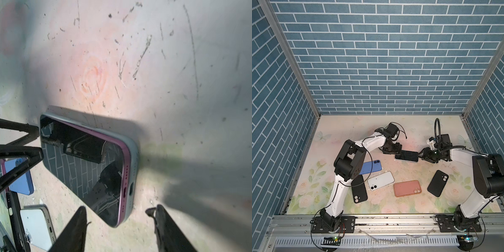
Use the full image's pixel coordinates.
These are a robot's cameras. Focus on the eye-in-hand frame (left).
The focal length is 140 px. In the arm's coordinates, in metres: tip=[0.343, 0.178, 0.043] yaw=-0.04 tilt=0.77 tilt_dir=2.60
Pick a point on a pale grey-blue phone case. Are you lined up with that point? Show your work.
Pale grey-blue phone case: pixel (133, 166)
Going straight down, the gripper lands at: (140, 193)
Gap right in the image ≈ -0.002 m
Gap up in the image ≈ 0.024 m
Image right, in the arm's axes = (cos(yaw), sin(yaw)) = (cos(-0.04), sin(-0.04)) = (0.999, -0.040)
Image up, in the arm's axes = (-sin(yaw), cos(yaw)) = (0.040, 0.999)
Move = gap right * image right + gap up * image up = -0.002 * (0.999, -0.040) + 0.024 * (0.040, 0.999) = (-0.001, 0.024) m
New position = tip + move = (0.343, 0.178) + (-0.001, 0.024) = (0.342, 0.202) m
Length of the move = sqrt((-0.001)^2 + 0.024^2) = 0.024 m
Lined up (within 0.02 m)? 0.024 >= 0.02, so no
